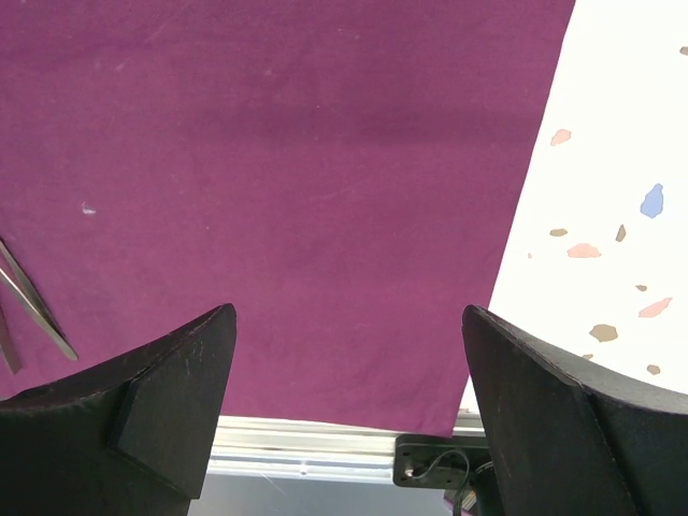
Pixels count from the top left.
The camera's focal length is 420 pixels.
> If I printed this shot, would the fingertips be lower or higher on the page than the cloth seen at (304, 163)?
lower
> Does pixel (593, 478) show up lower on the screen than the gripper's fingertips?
yes
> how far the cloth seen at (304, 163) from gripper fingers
0.111 m
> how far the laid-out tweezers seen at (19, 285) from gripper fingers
0.269 m
